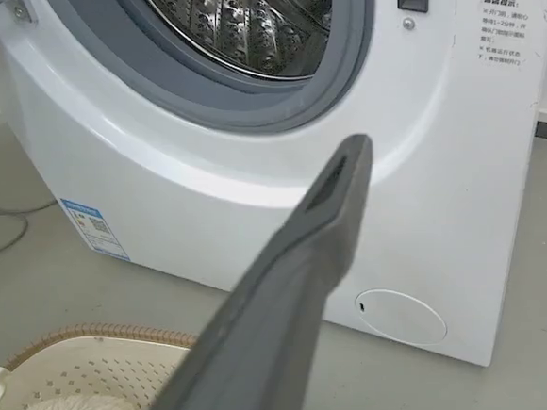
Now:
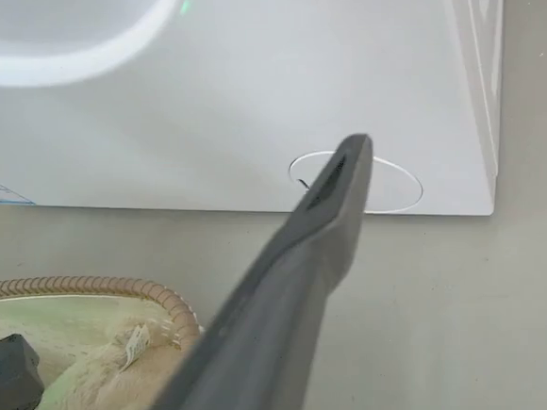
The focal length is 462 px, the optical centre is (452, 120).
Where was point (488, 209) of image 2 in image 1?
[486, 361]
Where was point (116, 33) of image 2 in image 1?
[297, 186]
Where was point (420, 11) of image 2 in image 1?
[494, 235]
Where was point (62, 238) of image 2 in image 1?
[139, 294]
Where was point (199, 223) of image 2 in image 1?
hidden
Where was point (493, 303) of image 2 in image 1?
out of view
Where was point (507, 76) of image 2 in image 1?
[516, 253]
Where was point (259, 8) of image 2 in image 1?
[404, 208]
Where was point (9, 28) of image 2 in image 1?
[225, 160]
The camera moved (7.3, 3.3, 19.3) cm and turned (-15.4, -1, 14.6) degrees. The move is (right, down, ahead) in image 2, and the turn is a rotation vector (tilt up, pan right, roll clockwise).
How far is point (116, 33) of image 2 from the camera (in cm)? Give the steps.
Same point in image 1: (297, 186)
Lens distortion: small
With the camera's turn undone = (297, 186) rotated by (15.4, 1, -14.6) degrees = (313, 98)
Disparity in x = 313 - 116 = 197 px
Pixels from centre = 313 - 452 = -139 px
Depth = (focal length × move right - pixels from centre × move ahead) / disparity = (462 × 7.3 - (-139) × 19.3) / 197 = (3372.6 - (-2682.7)) / 197 = 6055.3 / 197 = 30.7 cm
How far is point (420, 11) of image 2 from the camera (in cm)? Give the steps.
Same point in image 1: (494, 235)
Lens distortion: small
With the camera's turn undone = (494, 235) rotated by (15.4, 1, -14.6) degrees = (512, 95)
Disparity in x = 512 - 420 = 92 px
Pixels from centre = 512 - 452 = 60 px
Depth = (focal length × move right - pixels from centre × move ahead) / disparity = (462 × 7.3 - 60 × 19.3) / 92 = (3372.6 - 1158) / 92 = 2214.6 / 92 = 24.1 cm
